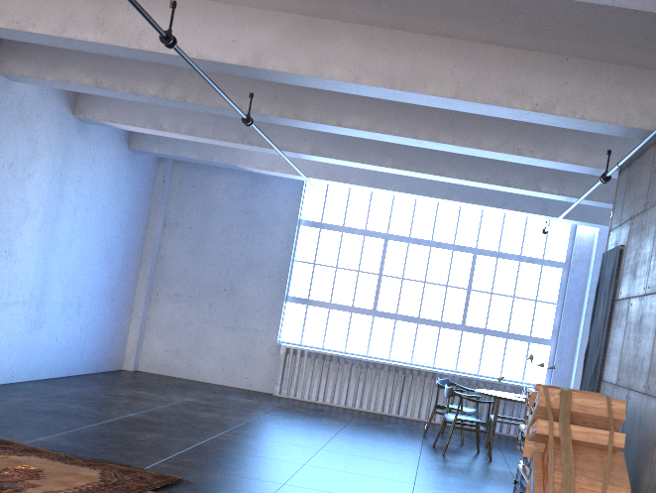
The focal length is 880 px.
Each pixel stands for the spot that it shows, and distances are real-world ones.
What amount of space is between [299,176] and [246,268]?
2.36 metres

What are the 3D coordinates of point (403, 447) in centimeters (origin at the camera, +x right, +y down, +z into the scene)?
(94, 251, 1078)

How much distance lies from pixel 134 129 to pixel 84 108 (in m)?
0.65

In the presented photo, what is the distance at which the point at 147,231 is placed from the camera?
1512 centimetres

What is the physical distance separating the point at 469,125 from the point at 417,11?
95.0 inches

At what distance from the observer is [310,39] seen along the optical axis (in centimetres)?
766

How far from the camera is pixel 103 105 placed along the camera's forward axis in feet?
39.0

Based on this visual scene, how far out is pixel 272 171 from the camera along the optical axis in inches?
533

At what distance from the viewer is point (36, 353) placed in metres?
11.8

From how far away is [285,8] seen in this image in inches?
299

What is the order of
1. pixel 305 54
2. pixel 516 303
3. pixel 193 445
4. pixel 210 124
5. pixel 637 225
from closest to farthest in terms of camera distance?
pixel 637 225
pixel 305 54
pixel 193 445
pixel 210 124
pixel 516 303

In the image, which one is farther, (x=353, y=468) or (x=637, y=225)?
(x=353, y=468)

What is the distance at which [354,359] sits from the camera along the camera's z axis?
14.7 meters

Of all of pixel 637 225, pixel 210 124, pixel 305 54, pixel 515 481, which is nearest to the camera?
pixel 515 481

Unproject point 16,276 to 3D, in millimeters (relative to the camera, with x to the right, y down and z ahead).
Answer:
(-3736, 376, 11010)

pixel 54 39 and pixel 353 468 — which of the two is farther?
pixel 353 468

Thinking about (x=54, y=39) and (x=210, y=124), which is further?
(x=210, y=124)

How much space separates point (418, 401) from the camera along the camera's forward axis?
14268 millimetres

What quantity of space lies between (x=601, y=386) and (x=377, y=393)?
745 centimetres

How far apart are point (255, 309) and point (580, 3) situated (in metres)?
9.70

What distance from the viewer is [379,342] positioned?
1479cm

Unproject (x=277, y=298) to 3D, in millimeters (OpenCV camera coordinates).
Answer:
(-838, 878, 14974)

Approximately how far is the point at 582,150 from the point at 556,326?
5.96 meters
